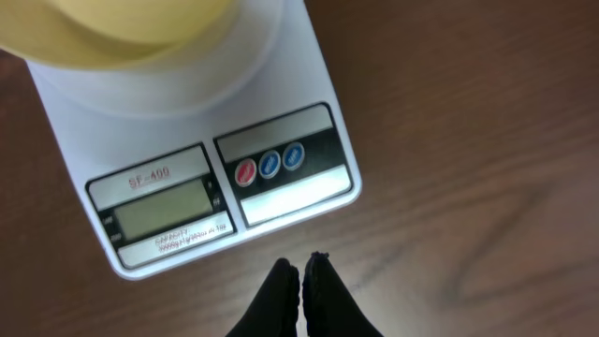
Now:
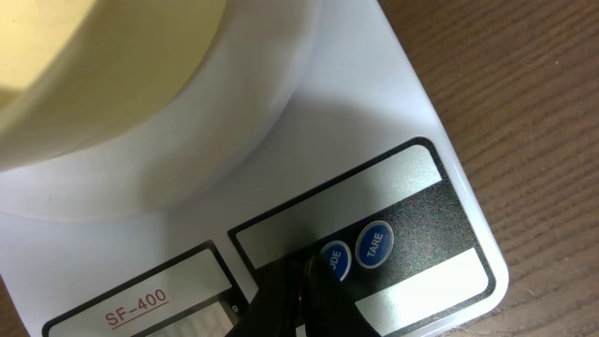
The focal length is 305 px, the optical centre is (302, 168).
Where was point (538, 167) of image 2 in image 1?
[389, 133]
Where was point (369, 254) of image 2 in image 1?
[290, 161]
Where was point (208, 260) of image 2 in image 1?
[198, 153]
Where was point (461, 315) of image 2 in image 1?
[332, 202]
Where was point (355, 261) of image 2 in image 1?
[282, 165]
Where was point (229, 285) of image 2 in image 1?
[208, 170]
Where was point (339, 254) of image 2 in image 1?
[273, 159]
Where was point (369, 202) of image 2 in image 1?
[292, 133]
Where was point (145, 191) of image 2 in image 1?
[170, 105]
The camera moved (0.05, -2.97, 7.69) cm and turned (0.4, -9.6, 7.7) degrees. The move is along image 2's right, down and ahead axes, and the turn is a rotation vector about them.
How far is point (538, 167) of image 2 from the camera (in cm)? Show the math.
Match in image 1: (389, 133)
Lens distortion: small
With the camera's turn undone = (389, 133) rotated by (-0.4, 9.6, -7.7) degrees = (441, 117)
Parallax in x = 441 - 538 = -97 px
Pixels from centre = 441 - 302 = 139 px
Depth = (focal length * move right - pixels from centre * move ahead) / parallax = (305 * 0.05 - 139 * 7.69) / (-97) = (15.25 - 1068.91) / (-97) = -1053.66 / (-97) = 10.9 cm
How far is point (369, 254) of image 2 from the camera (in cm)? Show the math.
Match in image 1: (290, 161)
Lens distortion: small
With the camera's turn undone = (290, 161) rotated by (-0.4, 9.6, -7.7) degrees = (340, 161)
Parallax in y = 161 - 254 = -93 px
Pixels from centre = 161 - 168 = -7 px
Depth = (focal length * move down - pixels from centre * move ahead) / parallax = (305 * (-2.97) - (-7) * 7.69) / (-93) = (-905.85 - (-53.83)) / (-93) = -852.02 / (-93) = 9.2 cm
